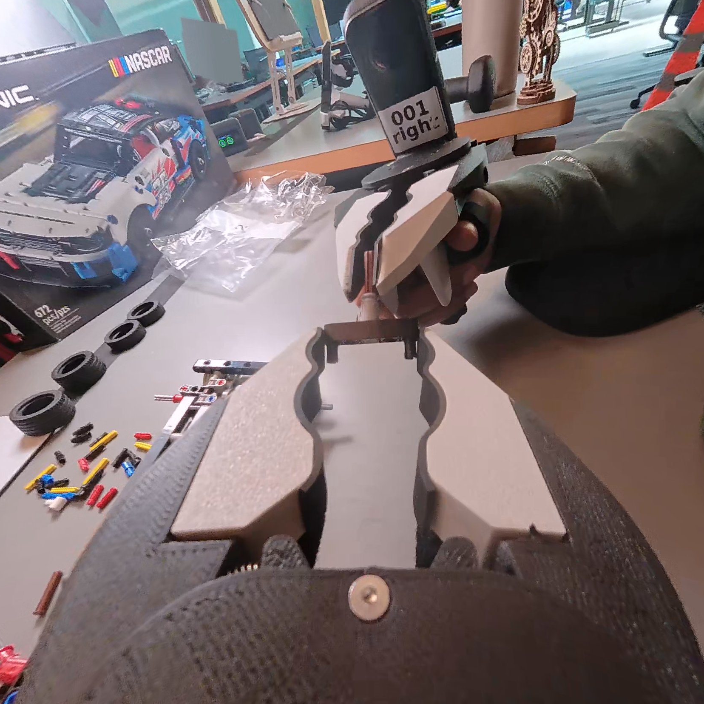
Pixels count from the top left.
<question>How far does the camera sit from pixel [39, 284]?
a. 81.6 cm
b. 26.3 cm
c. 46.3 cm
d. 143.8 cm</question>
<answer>c</answer>
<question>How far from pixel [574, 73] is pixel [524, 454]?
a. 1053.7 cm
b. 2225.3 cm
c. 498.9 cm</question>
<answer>c</answer>
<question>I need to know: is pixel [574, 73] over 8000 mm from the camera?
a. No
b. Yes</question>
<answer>a</answer>
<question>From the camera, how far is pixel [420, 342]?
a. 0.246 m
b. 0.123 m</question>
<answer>b</answer>
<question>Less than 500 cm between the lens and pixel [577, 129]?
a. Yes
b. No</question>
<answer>a</answer>
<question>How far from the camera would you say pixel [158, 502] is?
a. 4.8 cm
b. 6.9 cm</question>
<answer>b</answer>
